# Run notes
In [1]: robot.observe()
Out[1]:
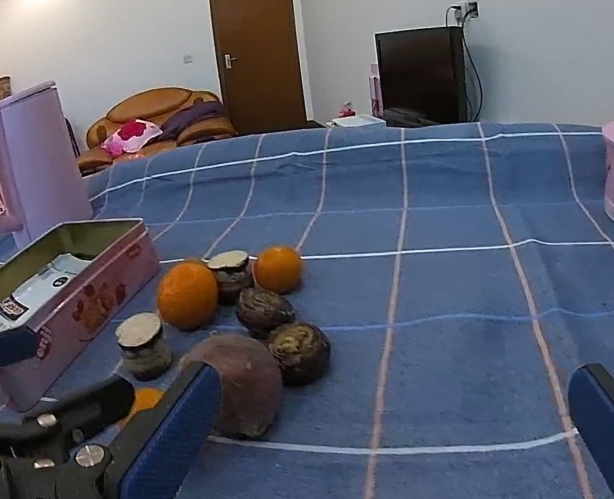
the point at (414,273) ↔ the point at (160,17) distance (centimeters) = 446.2
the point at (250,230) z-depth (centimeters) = 41.9
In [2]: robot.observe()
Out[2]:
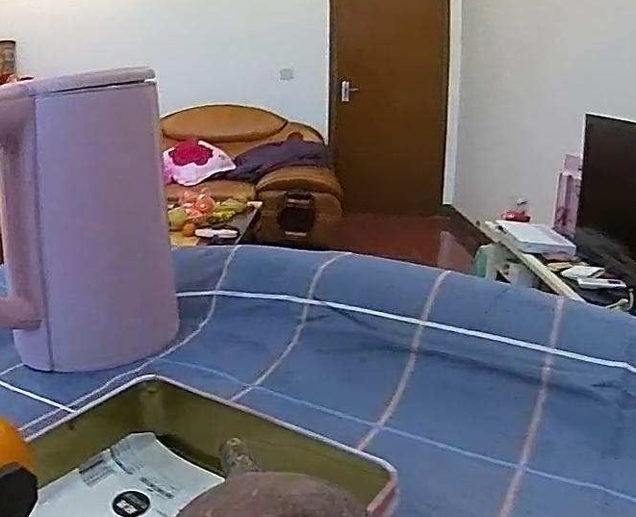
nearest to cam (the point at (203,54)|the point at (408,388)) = point at (408,388)
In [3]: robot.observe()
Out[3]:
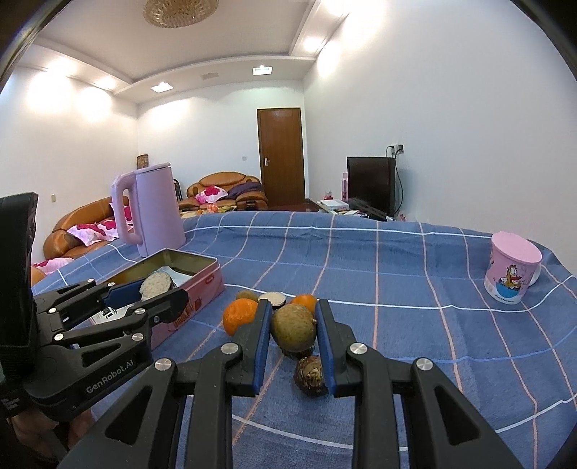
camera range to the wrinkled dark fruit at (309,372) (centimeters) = 15.9
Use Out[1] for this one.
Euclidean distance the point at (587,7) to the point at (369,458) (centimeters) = 134.8
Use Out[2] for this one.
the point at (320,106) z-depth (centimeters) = 426.7
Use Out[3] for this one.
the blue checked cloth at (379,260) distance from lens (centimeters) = 36.5
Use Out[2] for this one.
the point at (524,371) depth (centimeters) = 35.4
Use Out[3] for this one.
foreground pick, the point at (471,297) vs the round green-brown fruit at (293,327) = round green-brown fruit at (293,327)
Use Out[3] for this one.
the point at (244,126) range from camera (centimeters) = 383.3
